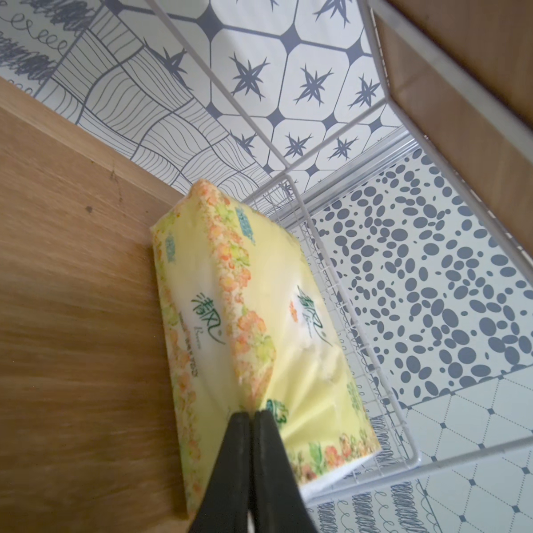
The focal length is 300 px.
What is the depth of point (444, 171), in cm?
17.3
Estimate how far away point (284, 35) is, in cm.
31.1
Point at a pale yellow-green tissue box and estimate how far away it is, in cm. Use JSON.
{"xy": [254, 352], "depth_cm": 10.3}
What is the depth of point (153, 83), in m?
0.307
